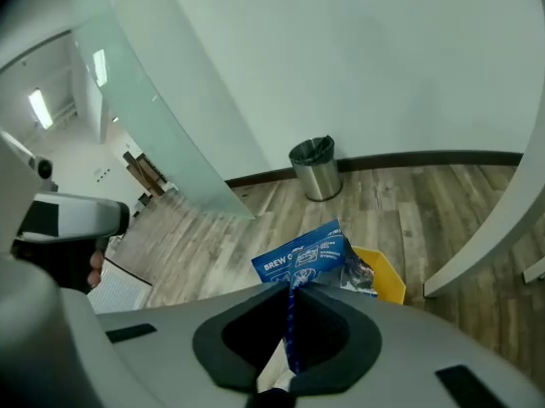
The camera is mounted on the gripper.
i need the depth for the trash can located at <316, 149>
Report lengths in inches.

Roughly 32.5 inches.

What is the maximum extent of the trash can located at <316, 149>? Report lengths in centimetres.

Roughly 35.3 centimetres.

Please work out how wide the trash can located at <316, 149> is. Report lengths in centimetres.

Roughly 21.6 centimetres.

